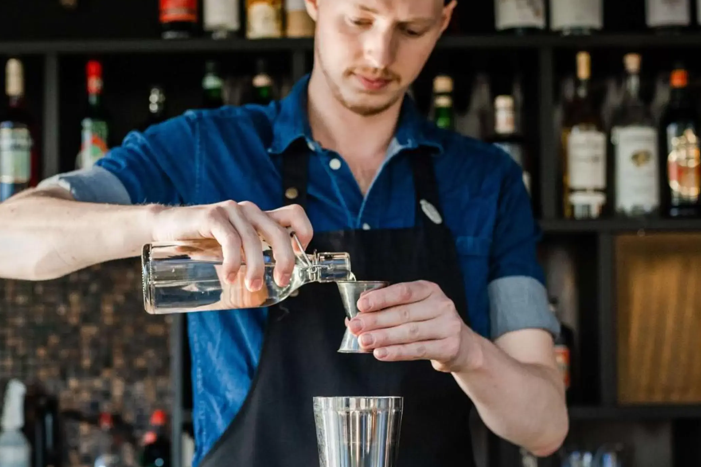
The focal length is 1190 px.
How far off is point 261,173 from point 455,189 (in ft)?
1.01

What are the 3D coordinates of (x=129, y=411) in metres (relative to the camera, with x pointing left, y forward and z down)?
(0.50, 2.71, 0.40)

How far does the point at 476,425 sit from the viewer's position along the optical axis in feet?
8.72

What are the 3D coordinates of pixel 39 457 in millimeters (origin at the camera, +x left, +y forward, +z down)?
(692, 2652, 499)

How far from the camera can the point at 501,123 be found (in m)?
2.51

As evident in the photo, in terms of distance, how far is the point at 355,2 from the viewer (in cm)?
175

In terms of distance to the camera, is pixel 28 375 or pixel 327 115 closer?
pixel 327 115

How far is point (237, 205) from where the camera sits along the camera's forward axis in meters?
1.27

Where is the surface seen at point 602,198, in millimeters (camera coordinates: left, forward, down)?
(-533, 2527, -75)

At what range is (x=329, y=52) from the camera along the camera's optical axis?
5.78 ft

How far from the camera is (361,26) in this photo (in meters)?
1.75

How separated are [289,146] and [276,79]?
928 mm

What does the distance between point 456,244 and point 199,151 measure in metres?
0.42

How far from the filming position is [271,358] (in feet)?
5.51

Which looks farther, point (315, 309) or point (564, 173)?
point (564, 173)

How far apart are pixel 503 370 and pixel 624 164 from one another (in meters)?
1.06

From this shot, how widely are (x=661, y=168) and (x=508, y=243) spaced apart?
0.89 metres

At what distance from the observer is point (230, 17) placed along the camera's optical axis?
8.29ft

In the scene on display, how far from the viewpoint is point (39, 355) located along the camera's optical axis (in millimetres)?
2742

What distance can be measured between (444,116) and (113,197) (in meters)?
1.09

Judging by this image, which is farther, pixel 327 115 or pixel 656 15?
pixel 656 15
